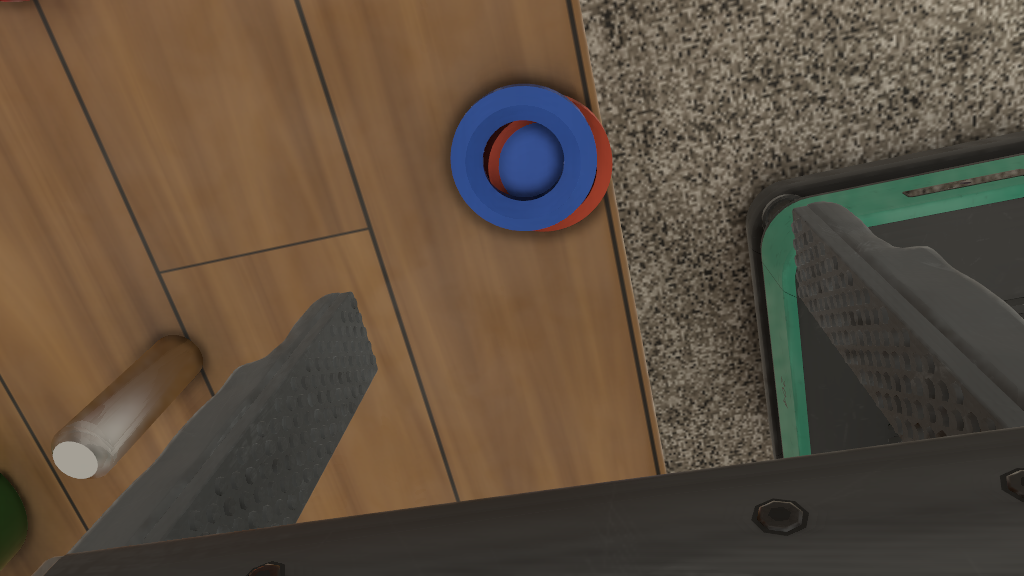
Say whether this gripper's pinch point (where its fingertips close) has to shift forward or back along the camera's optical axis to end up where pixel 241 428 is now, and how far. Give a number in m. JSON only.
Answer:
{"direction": "back", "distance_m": 0.055}

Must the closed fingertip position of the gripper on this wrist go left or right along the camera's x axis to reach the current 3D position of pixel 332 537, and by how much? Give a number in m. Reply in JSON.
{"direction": "left", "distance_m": 0.034}

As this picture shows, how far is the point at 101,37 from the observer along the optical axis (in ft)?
1.119

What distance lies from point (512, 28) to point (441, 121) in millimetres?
54

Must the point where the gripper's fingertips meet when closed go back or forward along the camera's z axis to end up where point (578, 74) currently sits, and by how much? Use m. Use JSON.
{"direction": "forward", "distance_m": 0.152}

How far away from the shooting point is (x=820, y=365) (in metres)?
0.936

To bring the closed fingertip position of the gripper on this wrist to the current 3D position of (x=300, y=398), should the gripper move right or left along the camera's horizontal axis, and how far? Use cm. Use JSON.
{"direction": "left", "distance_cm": 5.9}

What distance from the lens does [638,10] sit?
1.017 meters

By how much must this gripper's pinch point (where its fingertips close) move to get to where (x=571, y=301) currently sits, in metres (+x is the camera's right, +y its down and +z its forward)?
(0.016, 0.006, 0.195)

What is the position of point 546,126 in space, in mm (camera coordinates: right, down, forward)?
(16, -73, 329)

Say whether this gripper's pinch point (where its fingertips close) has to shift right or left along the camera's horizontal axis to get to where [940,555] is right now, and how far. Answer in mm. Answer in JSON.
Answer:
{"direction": "right", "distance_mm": 19}

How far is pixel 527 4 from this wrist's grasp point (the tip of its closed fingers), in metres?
0.190

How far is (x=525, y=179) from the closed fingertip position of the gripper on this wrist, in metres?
0.170

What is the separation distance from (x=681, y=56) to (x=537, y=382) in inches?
30.61

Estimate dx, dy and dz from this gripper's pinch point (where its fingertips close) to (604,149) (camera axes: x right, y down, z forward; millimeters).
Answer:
(28, -66, 153)

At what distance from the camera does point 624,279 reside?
37.8 cm

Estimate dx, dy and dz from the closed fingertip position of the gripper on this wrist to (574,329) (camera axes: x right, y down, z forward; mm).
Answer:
(18, 21, 202)

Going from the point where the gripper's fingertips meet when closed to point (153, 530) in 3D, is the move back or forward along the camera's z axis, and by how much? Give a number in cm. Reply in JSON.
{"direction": "back", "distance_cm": 7.9}

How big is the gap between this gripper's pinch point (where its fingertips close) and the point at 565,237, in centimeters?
18.4

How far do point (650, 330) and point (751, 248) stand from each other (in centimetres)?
24.1
